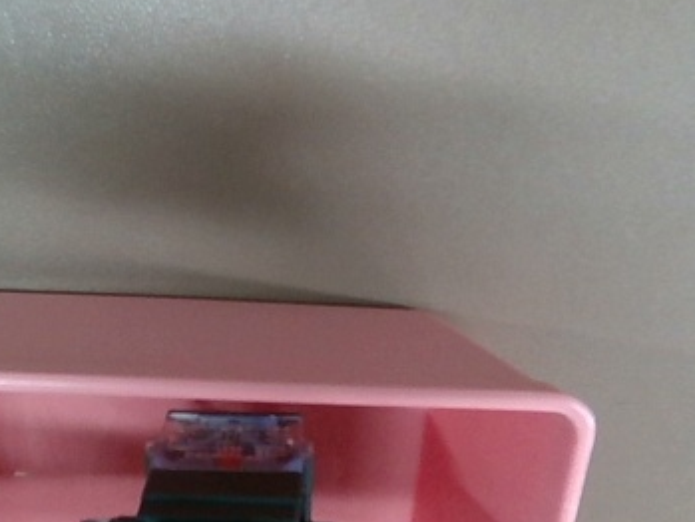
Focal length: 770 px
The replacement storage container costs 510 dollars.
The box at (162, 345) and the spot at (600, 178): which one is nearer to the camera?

The box at (162, 345).

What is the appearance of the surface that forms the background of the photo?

The background is a plain, greyish surface with a soft shadow across it.

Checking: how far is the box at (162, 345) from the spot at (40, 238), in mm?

About 59 mm.

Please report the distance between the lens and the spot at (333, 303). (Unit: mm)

About 209 mm.

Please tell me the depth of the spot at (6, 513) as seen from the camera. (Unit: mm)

About 204 mm.

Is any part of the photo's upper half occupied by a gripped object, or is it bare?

Bare, with no gripped object

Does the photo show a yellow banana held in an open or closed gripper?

No yellow banana is visible in the photo.

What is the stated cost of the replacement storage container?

The stated cost of the replacement storage container is 510 dollars.

